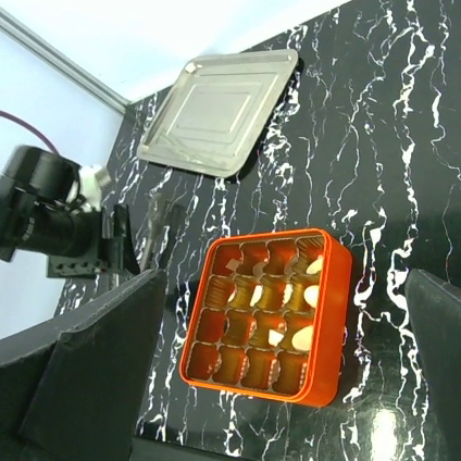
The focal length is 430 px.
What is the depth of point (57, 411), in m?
0.081
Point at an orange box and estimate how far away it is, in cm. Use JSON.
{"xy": [254, 279], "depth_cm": 53.3}
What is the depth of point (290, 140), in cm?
65.3
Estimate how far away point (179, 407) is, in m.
0.559
